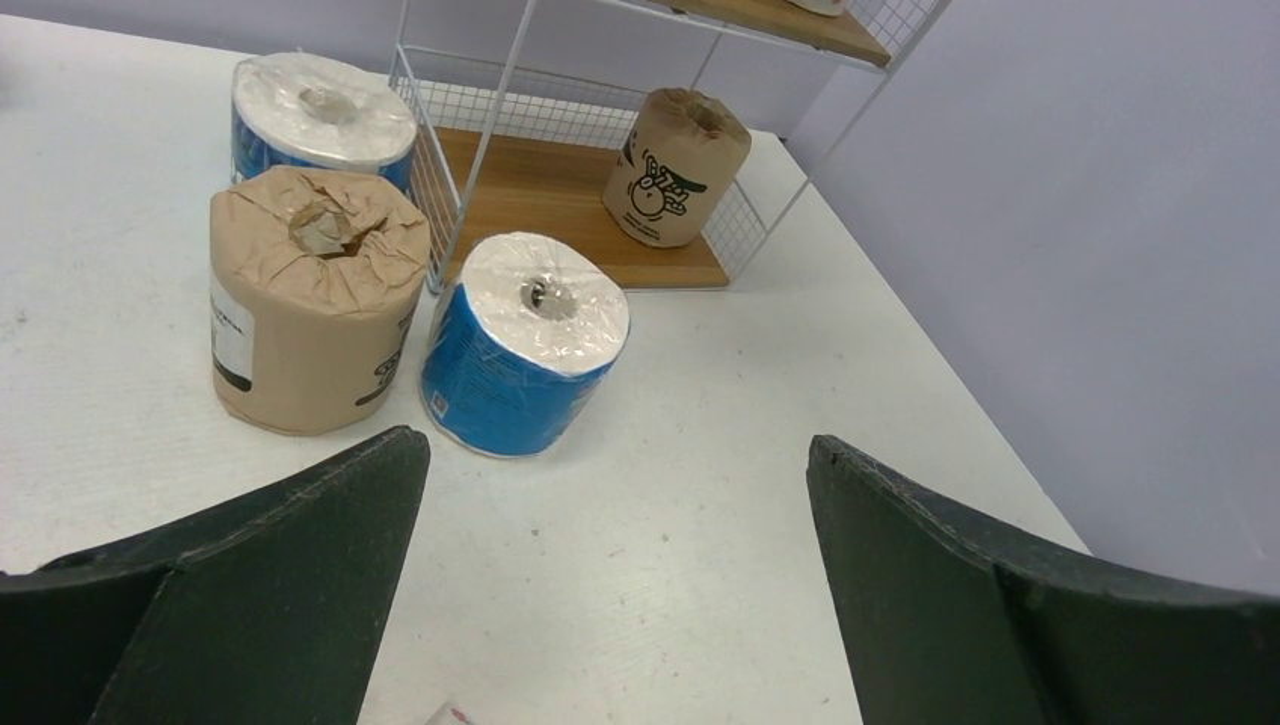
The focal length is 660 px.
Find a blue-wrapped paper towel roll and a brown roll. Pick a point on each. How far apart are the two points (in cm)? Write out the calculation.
Blue-wrapped paper towel roll: pixel (530, 325), depth: about 37.6 cm
Brown roll: pixel (317, 233), depth: about 34.2 cm
Gap across the image: about 11.7 cm
Depth gap = 37.6 - 34.2 = 3.4 cm
Total distance = sqrt(gap across the image^2 + depth gap^2) = sqrt(11.7^2 + 3.4^2) = 12.2 cm
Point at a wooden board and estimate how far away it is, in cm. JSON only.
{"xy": [544, 177], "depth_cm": 62.3}
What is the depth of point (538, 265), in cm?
40.9
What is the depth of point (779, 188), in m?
0.850
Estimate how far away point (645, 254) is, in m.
0.617
